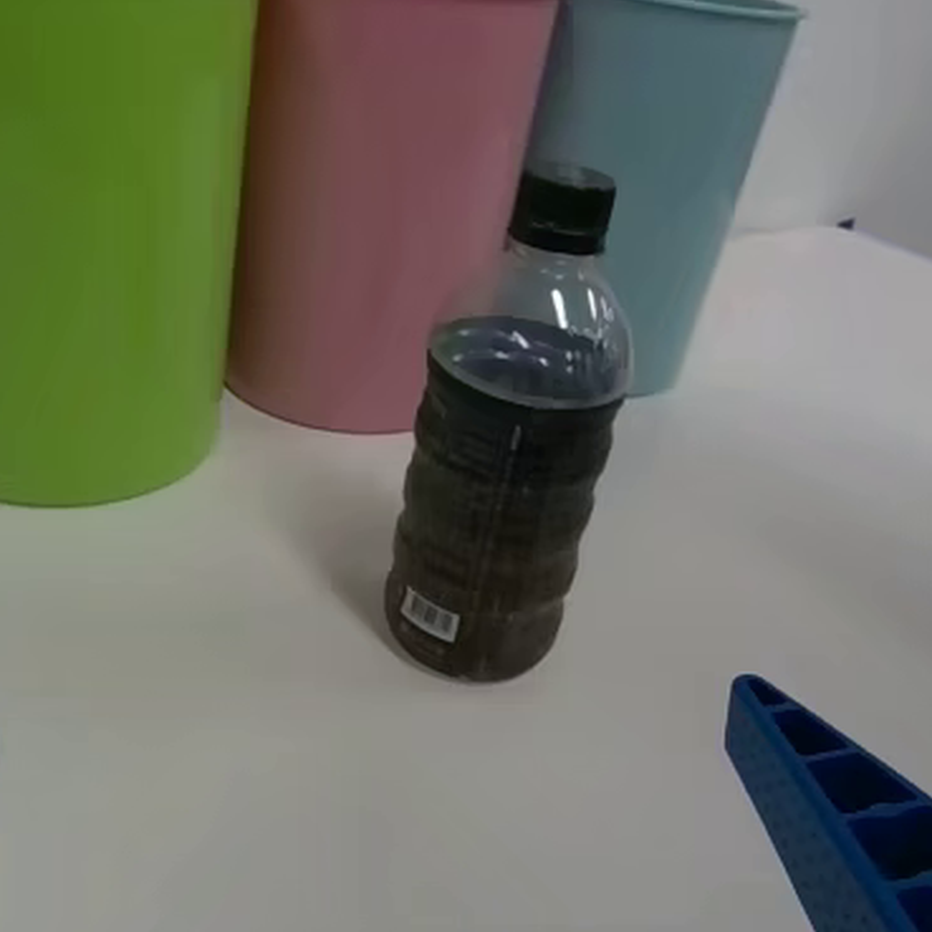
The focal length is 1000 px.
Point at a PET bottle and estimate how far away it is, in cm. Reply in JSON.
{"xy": [503, 455], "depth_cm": 32.2}
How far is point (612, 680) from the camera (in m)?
0.38
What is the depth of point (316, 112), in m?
0.44
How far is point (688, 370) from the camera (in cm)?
65.9
